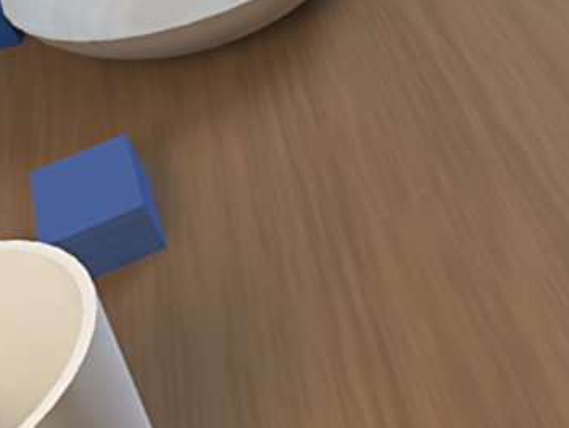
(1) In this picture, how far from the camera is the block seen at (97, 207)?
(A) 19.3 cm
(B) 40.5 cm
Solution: (B)
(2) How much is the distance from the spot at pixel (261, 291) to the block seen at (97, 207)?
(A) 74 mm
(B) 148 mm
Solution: (A)
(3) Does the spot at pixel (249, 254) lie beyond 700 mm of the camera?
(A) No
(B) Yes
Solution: (A)
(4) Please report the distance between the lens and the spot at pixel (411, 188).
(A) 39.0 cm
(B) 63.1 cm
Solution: (A)
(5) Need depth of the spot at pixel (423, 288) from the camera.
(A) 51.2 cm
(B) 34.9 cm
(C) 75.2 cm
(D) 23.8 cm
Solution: (B)
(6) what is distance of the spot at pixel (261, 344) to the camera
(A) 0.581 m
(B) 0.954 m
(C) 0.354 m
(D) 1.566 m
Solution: (C)
